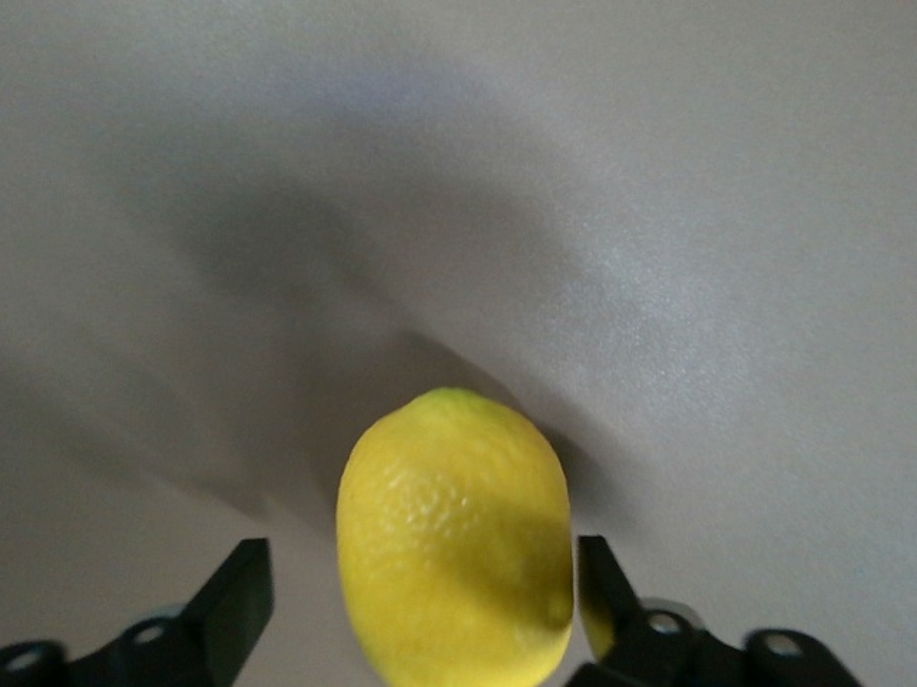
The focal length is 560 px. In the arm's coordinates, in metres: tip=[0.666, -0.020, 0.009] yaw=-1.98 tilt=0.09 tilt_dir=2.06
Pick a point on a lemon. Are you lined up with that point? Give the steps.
Lemon: at (453, 541)
Spot straight below the gripper: (425, 547)
Gap right in the picture ≈ 0.011 m
Gap up in the picture ≈ 0.024 m
Picture right, in the arm's axes = (cos(yaw), sin(yaw)) = (cos(-1.98), sin(-1.98)) = (-0.398, -0.917)
Picture up, in the arm's axes = (-sin(yaw), cos(yaw)) = (0.917, -0.398)
Move = gap right × picture right + gap up × picture up = 0.011 × (-0.398, -0.917) + 0.024 × (0.917, -0.398) = (0.018, -0.020) m
Goal = tip + move = (0.666, -0.020) + (0.018, -0.020) = (0.684, -0.040) m
Distance to move = √(0.018² + (-0.020)²) = 0.027 m
Lined up (within 0.02 m)? 0.027 ≥ 0.02, so no
